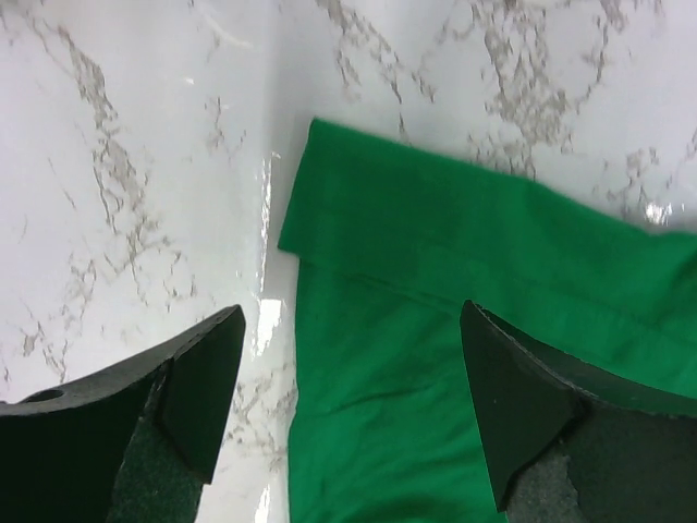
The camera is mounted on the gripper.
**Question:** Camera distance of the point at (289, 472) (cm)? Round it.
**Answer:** 20

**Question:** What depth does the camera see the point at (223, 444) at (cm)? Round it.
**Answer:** 20

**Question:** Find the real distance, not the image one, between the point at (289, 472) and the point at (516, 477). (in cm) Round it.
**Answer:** 13

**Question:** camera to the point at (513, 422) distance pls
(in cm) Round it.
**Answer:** 10

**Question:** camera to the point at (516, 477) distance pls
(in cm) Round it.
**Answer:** 10

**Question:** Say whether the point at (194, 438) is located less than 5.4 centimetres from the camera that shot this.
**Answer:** nope

